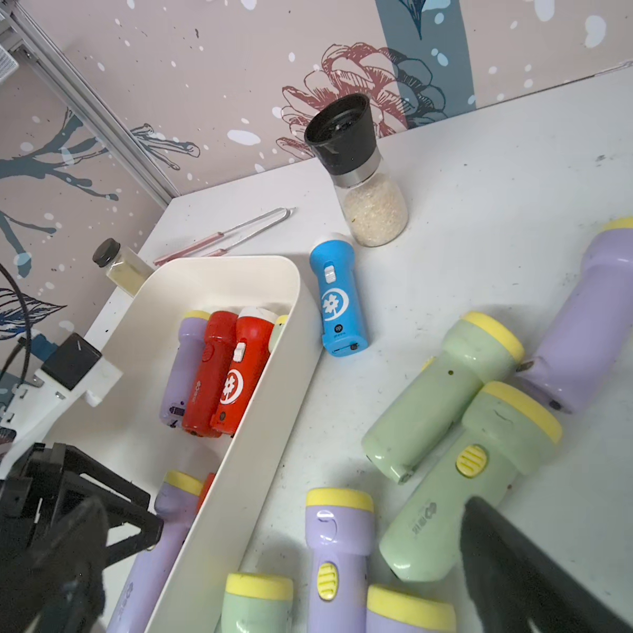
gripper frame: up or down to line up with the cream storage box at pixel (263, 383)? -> down
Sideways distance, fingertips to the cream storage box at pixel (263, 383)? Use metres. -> left by 0.017m
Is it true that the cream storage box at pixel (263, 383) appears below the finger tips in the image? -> no
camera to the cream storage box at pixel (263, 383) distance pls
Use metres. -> 0.265m
